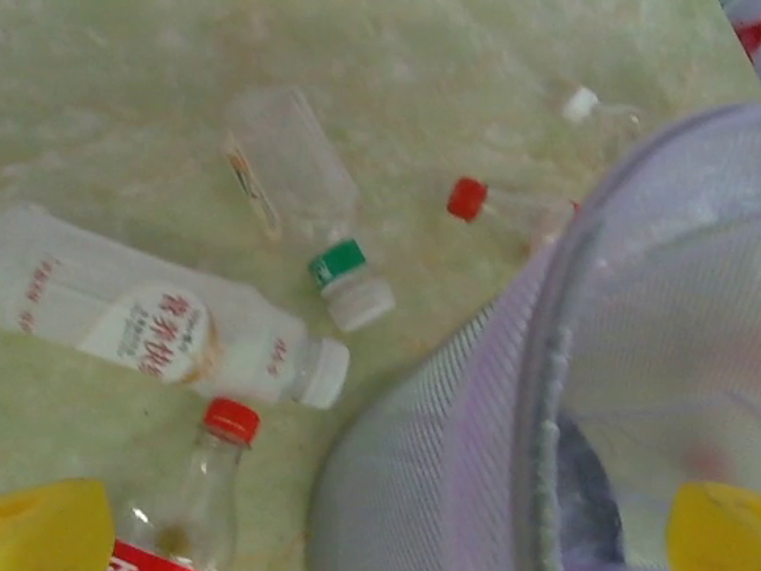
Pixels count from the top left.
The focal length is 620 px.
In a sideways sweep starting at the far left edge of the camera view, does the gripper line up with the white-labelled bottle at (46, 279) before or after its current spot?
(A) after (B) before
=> (B)
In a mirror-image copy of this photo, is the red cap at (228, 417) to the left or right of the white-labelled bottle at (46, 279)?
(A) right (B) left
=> (B)
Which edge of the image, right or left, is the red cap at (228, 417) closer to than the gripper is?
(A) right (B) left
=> (B)
